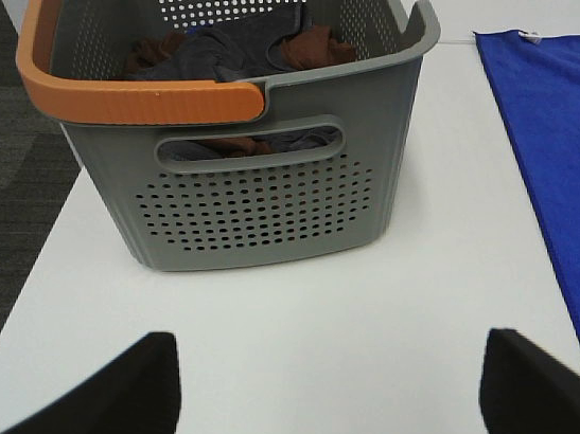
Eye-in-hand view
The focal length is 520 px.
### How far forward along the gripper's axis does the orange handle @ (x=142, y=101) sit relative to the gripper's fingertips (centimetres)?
approx. 19.8 cm

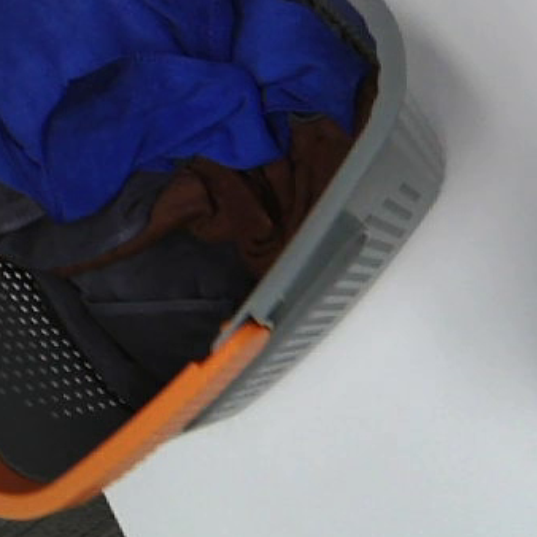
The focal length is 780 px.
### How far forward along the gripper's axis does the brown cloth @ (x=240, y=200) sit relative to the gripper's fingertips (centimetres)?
approx. 32.6 cm

